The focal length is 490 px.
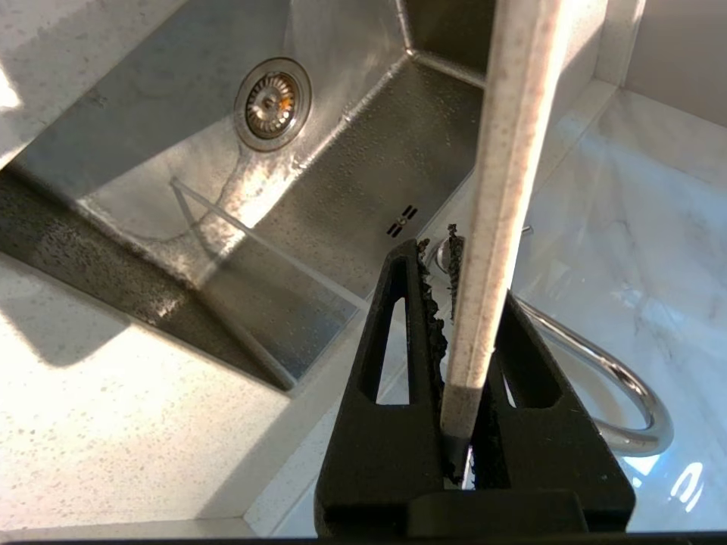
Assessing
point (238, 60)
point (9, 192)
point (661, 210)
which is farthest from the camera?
point (661, 210)

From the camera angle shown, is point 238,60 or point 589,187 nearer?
point 238,60

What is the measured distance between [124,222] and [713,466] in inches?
27.21

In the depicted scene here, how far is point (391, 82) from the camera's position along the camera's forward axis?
70.8cm

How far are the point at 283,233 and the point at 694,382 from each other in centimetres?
53.6

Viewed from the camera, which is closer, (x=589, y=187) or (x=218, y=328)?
(x=218, y=328)

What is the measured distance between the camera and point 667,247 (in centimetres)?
62.4

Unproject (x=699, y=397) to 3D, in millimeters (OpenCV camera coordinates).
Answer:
(392, 146, 543)

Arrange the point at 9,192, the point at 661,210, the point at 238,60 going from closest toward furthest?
the point at 9,192
the point at 238,60
the point at 661,210

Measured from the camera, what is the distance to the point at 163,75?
47.8 cm

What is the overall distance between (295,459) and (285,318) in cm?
17.9

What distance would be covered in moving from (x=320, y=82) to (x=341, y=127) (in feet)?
0.245

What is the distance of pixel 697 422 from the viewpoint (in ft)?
1.750

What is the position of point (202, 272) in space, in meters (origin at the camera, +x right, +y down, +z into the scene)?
(-0.203, 0.001, 0.633)

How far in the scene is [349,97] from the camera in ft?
2.221

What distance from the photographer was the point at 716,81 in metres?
0.639

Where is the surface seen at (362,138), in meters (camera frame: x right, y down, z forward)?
(-0.001, -0.187, 0.683)

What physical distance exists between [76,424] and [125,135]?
27.7 cm

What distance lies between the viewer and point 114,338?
32.1cm

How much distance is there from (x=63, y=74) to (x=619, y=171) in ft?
2.256

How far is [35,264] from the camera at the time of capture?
0.278 metres

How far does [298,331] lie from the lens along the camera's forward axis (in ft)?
1.992

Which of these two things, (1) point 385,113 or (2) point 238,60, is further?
(1) point 385,113
